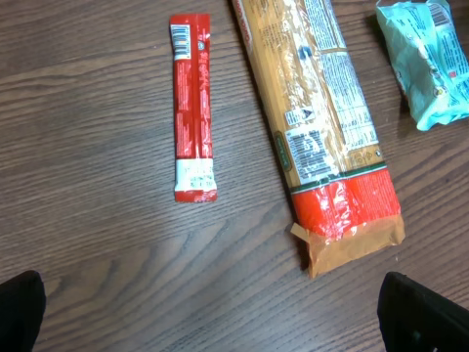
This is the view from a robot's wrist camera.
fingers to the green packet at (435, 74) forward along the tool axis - 20.8 cm
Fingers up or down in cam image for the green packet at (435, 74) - up
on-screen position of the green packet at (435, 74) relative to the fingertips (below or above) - above
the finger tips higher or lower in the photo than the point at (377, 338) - higher
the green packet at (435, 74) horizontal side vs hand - right
